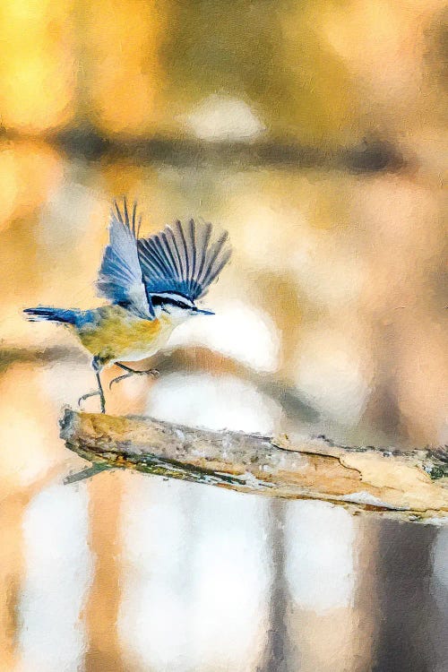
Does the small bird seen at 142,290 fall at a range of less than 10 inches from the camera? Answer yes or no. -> No.
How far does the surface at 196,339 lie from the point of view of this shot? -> Estimated at 21.2 inches.
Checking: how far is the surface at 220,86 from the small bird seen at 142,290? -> Somewhere around 5.1 inches.
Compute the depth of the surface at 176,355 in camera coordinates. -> Looks like 21.2 inches.
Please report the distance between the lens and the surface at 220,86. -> Estimated at 21.8 inches.
